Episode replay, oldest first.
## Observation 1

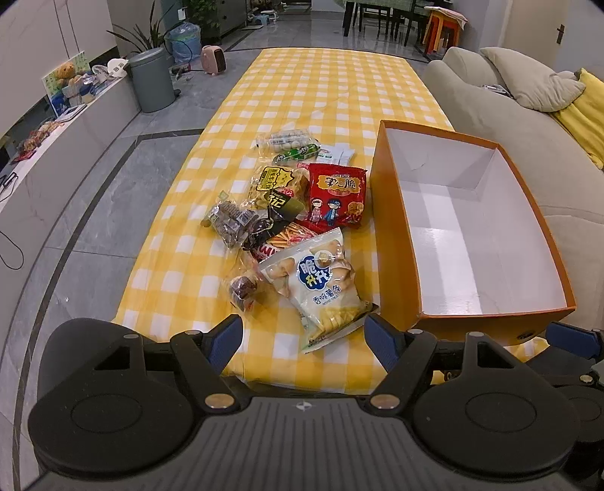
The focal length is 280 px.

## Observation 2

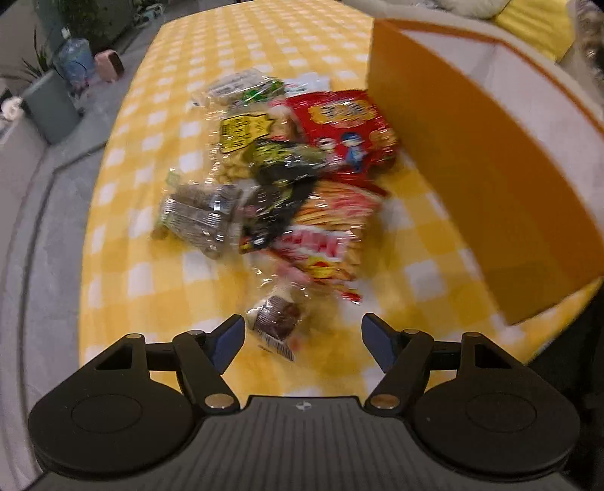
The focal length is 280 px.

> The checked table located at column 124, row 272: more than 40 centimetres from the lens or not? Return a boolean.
false
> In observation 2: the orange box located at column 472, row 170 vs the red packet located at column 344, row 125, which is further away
red packet
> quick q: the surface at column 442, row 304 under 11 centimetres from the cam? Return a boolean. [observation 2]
false
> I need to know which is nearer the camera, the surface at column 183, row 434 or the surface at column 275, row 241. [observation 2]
surface at column 183, row 434
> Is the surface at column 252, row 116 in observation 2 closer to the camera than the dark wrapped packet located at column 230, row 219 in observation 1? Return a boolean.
true
